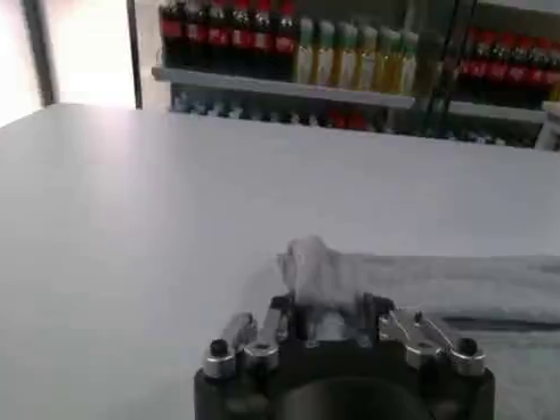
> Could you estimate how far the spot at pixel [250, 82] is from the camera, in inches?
50 inches
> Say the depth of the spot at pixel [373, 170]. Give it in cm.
45 centimetres
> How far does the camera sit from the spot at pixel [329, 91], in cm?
127 centimetres
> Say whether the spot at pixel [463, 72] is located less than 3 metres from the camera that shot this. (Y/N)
Y
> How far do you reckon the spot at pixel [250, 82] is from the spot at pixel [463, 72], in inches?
29 inches
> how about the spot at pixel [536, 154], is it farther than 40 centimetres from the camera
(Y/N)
Y
